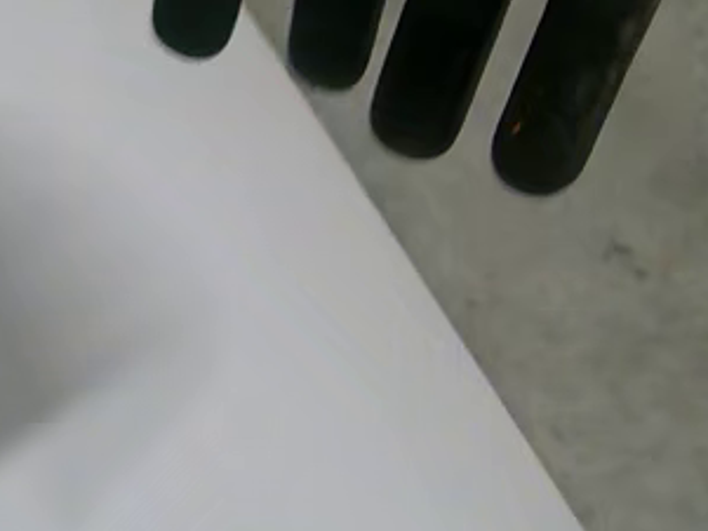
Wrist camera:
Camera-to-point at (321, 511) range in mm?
312 millimetres

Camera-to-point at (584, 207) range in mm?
558 millimetres

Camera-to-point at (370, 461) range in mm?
367 millimetres

